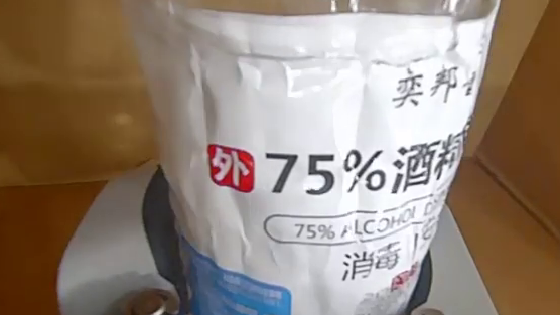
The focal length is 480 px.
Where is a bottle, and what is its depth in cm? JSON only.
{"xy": [315, 79], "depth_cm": 6.4}
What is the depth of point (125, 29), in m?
0.195
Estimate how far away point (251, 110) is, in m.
0.067
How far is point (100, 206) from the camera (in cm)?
11.2
